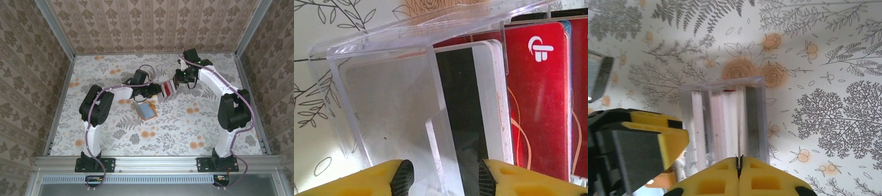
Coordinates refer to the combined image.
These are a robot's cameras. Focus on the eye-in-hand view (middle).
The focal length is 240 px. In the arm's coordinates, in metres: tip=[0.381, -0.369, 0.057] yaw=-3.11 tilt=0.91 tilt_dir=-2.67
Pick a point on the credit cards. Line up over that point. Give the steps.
Credit cards: at (548, 106)
Where the gripper would land: (443, 170)
Gap right in the picture ~ 0.038 m
Gap up in the picture ~ 0.022 m
Picture right, in the arm's axes = (cos(yaw), sin(yaw)) = (cos(-3.11), sin(-3.11)) = (-1.000, -0.032)
Picture up, in the arm's axes = (-sin(yaw), cos(yaw)) = (0.032, -1.000)
Move = gap right * picture right + gap up * picture up = 0.038 * (-1.000, -0.032) + 0.022 * (0.032, -1.000) = (-0.037, -0.023) m
New position = tip + move = (0.381, -0.369) + (-0.037, -0.023) = (0.344, -0.392) m
Length of the move = sqrt((-0.037)**2 + (-0.023)**2) = 0.044 m
Lined up before moving (within 0.02 m)? 0.044 >= 0.02, so no
